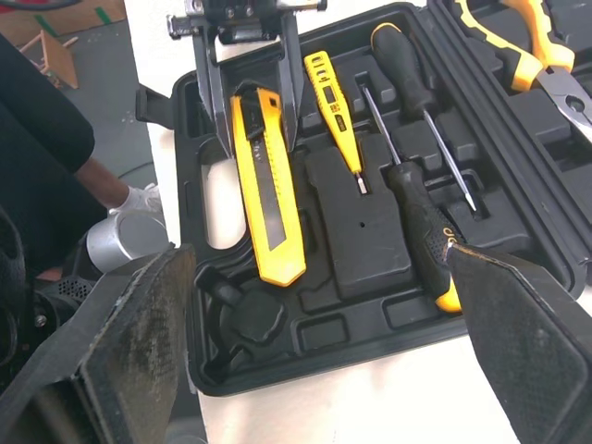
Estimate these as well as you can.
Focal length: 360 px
Is the breadth of the slim yellow tester screwdriver smaller than 0.2 inches? Write 1 for yes and 0 for no.
Answer: 0
What distance separates the slim yellow tester screwdriver from the camera (inches)?
Answer: Around 9.7 inches
